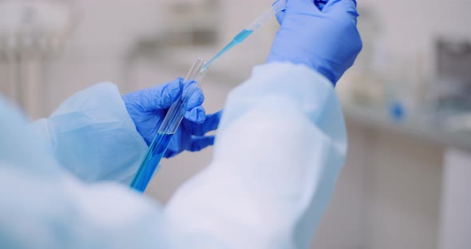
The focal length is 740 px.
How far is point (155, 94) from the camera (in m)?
0.823
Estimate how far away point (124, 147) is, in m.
0.794
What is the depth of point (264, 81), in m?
0.652
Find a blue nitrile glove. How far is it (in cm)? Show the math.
Location: (157, 109)
Edges: (123, 96), (213, 136)
Span in pixels = √((213 - 123)² + (136 - 96)²) = 98 px
Real span ≈ 11.0 cm
Distance = focal length · real span / span in pixels = 740 · 11.0 / 98 = 83.1 cm
